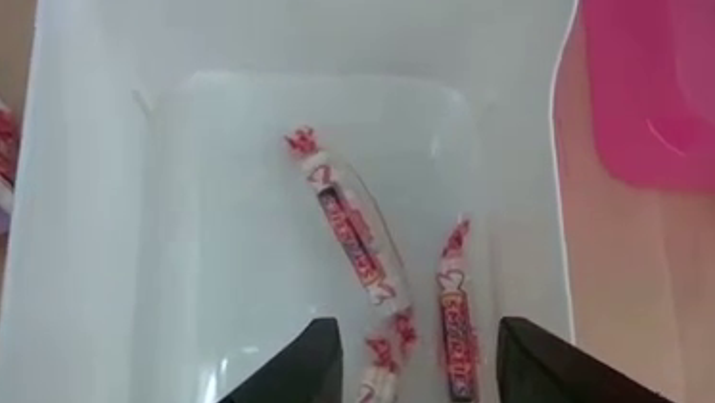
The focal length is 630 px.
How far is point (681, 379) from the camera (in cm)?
22.7
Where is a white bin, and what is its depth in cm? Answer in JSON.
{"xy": [177, 260], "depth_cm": 21.4}
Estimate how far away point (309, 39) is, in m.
0.216
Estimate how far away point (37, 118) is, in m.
0.142
